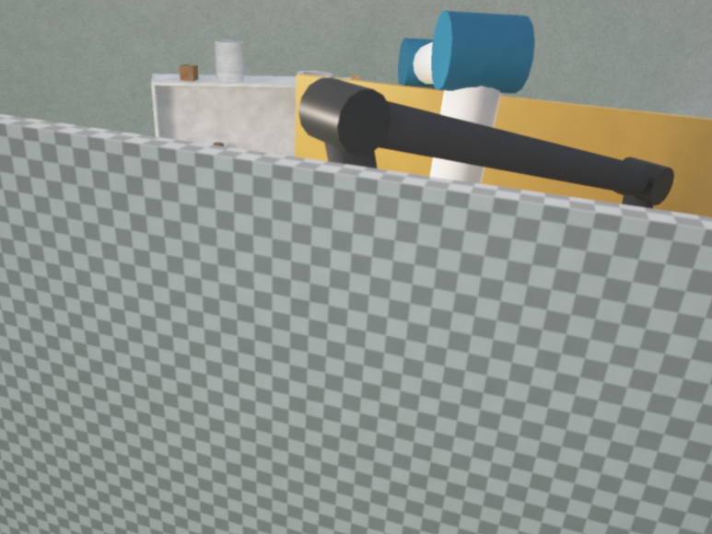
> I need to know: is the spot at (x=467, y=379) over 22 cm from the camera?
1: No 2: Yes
2: Yes
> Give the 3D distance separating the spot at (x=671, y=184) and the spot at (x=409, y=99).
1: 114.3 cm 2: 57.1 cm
2: 57.1 cm
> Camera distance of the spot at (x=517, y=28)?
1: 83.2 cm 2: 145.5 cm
1: 83.2 cm
